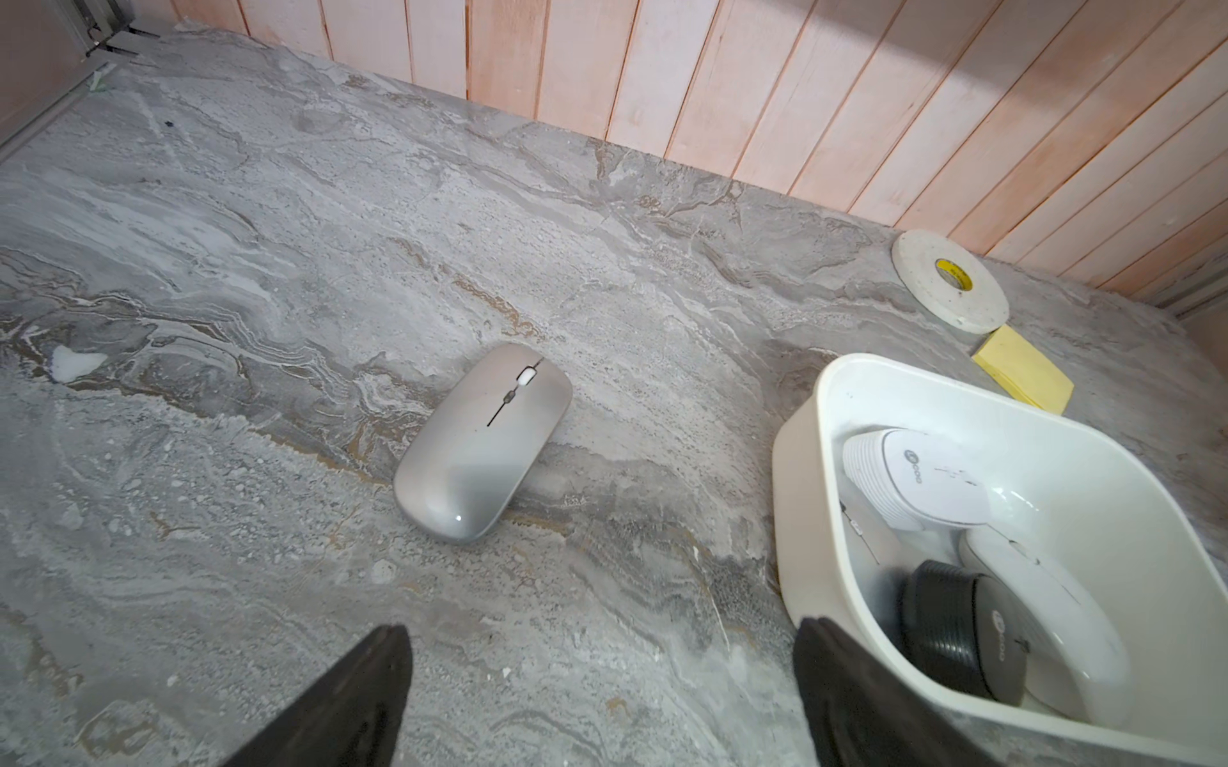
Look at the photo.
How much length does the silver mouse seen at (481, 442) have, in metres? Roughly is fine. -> 0.10 metres, roughly.
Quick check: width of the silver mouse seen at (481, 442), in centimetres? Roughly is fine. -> Roughly 5 centimetres.
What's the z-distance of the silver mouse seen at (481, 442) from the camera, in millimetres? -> It's about 210 millimetres away.
